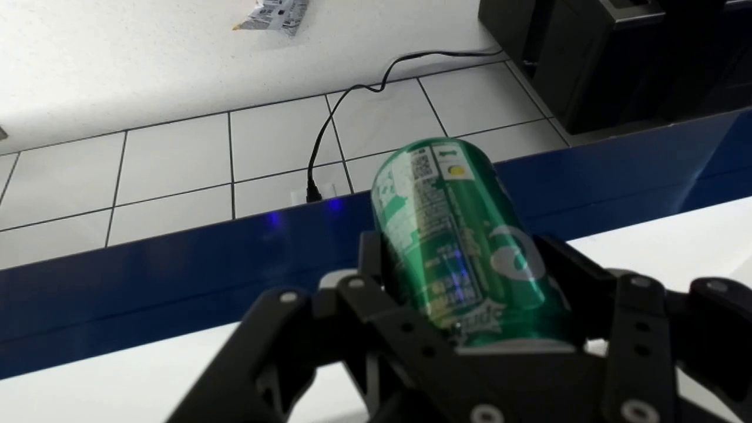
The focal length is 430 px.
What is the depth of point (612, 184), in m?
0.287
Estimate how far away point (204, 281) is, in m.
0.253
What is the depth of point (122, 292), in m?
0.251
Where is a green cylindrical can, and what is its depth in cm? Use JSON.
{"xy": [489, 304], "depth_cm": 12.2}
